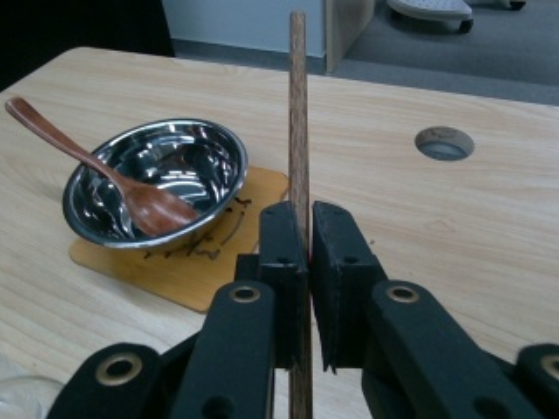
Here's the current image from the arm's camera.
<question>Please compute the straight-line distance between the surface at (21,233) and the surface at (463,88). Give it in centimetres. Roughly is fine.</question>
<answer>149</answer>
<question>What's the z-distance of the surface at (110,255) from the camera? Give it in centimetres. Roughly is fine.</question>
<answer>28</answer>
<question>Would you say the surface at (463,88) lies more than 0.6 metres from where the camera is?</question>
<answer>Yes.</answer>
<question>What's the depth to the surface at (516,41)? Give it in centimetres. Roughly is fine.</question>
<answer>160</answer>
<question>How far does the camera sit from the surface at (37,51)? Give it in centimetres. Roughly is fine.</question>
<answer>112</answer>
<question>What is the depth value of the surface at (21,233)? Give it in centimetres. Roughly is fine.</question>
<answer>31</answer>
